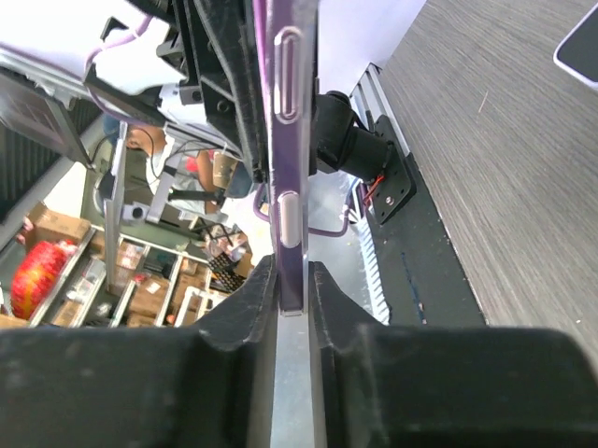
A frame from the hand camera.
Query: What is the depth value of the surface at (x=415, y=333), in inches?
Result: Around 1.3 inches.
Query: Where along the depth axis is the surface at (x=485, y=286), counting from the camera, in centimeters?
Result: 29.2 centimeters or so.
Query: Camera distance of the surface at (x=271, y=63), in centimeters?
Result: 8.3 centimeters.
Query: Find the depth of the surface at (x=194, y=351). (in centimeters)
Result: It's about 3.9 centimeters away.
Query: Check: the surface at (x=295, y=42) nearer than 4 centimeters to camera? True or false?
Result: false
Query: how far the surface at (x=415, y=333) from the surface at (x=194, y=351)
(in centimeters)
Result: roughly 2.3 centimeters
